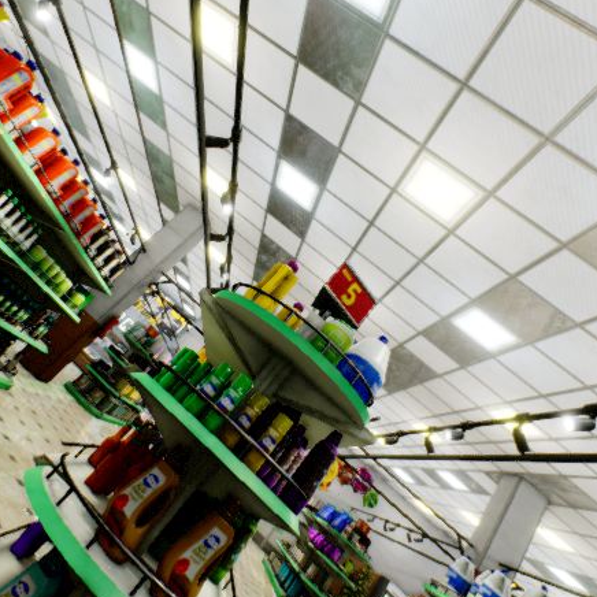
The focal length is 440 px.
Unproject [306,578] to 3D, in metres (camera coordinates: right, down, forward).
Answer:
(0.12, 6.23, 10.62)

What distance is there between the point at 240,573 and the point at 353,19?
1010cm

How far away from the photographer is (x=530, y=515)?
31.2ft

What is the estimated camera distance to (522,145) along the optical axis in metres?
4.06

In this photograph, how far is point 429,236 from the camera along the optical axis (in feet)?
19.1

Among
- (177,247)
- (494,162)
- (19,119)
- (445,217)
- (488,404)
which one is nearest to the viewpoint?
(19,119)

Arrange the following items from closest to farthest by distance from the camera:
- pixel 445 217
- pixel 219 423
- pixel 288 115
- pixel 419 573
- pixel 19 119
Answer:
pixel 219 423
pixel 19 119
pixel 445 217
pixel 288 115
pixel 419 573

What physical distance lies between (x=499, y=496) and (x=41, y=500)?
10171mm

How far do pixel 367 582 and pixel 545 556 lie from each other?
7.71 meters

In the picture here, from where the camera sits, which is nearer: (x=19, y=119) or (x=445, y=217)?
(x=19, y=119)

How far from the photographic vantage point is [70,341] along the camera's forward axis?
896cm

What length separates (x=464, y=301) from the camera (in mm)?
6431

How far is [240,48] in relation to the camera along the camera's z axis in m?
2.93

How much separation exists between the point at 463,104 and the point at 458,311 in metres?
3.40

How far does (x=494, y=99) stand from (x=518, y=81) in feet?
0.85

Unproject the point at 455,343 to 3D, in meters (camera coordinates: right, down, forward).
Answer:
(2.53, 0.68, 7.44)

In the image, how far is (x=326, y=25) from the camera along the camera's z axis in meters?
4.31

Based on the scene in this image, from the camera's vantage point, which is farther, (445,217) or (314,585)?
(314,585)

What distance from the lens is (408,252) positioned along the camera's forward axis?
638 centimetres

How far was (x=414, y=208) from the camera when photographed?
18.4ft

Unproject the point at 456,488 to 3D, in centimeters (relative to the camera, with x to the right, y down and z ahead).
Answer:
(440, 524, 1328)

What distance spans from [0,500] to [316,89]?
16.6ft

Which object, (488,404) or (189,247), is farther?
(189,247)
